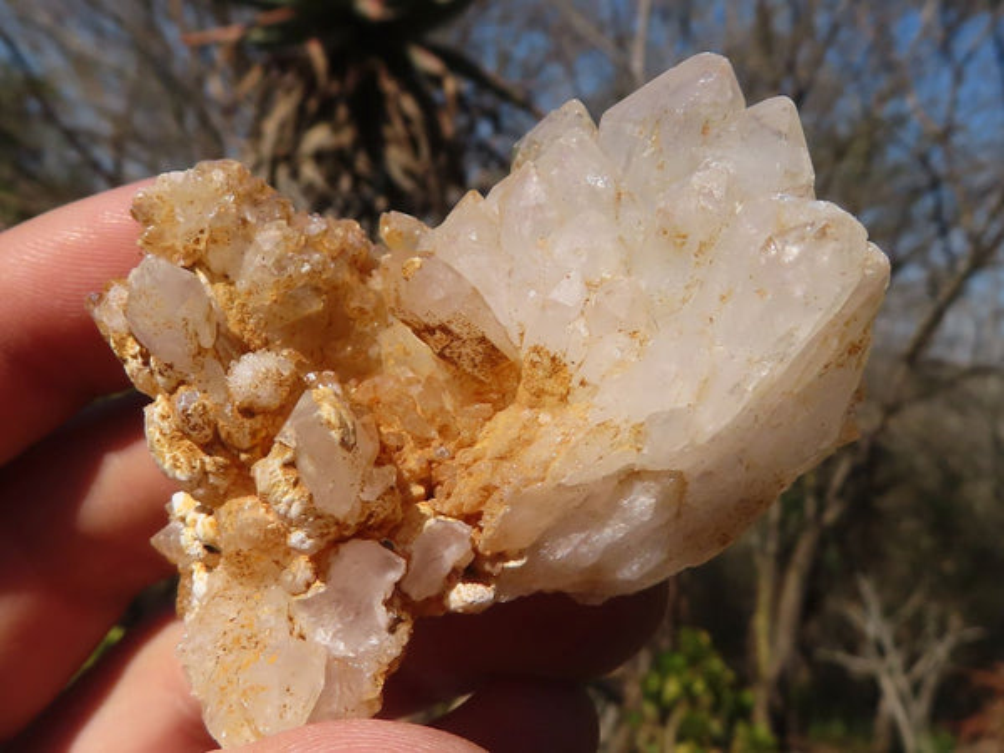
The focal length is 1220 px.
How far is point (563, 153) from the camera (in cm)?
10.4
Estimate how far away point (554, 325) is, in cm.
10.2
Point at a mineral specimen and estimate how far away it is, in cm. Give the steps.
Position in the image: (482, 384)
Endpoints: (161, 531), (857, 223)
Size in pixels = sqrt((857 - 161)**2 + (531 - 223)**2) = 761 px
True size ~ 6.3 cm
Depth = focal length * true size / size in pixels = 1220 * 6.3 / 761 = 10.1 cm
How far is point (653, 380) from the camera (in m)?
0.099
